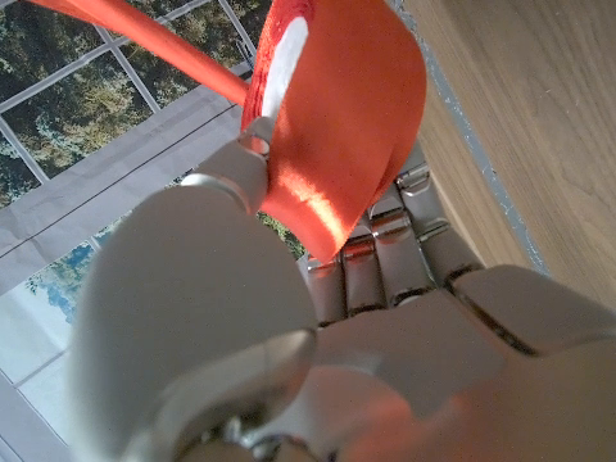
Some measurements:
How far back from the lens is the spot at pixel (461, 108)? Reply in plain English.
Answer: Relative to the camera, the spot at pixel (461, 108) sits at a depth of 31.5 centimetres.
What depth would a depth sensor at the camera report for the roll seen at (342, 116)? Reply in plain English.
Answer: From where the picture was taken, the roll seen at (342, 116) is about 9.7 centimetres away.
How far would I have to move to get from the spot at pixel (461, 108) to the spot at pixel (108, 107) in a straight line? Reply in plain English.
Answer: The Euclidean distance from the spot at pixel (461, 108) to the spot at pixel (108, 107) measures 53.2 centimetres.
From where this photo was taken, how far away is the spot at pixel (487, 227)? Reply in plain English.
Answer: Seen from the camera, the spot at pixel (487, 227) lies at a depth of 38.6 centimetres.
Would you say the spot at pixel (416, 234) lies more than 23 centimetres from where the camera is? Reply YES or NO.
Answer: NO
